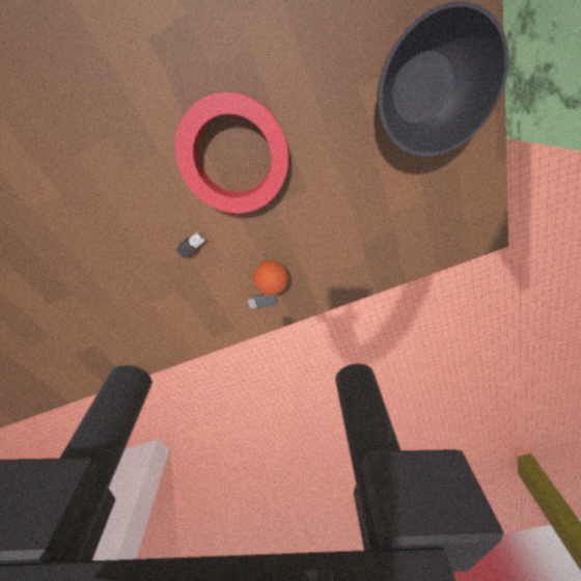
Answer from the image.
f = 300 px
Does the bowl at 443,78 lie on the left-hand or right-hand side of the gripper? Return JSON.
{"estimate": "right"}
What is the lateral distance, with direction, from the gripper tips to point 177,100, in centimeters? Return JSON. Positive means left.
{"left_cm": 8.1}
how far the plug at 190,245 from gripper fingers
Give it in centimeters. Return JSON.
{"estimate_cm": 28.5}
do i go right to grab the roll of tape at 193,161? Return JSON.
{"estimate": false}
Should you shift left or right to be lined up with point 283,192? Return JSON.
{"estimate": "right"}
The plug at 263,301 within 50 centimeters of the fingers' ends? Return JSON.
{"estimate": true}
